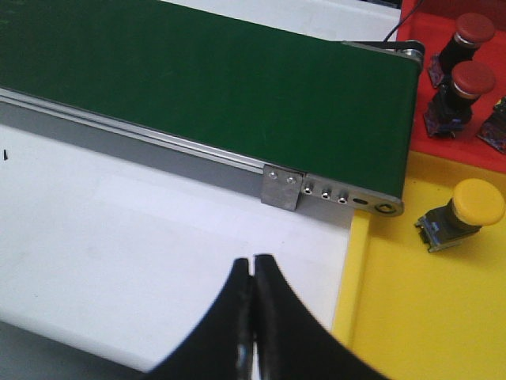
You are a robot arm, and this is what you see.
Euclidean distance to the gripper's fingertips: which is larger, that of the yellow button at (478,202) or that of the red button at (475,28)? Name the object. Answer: The red button
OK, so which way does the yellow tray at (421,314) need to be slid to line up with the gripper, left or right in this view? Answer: Left
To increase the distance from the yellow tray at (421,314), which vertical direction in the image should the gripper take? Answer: Up
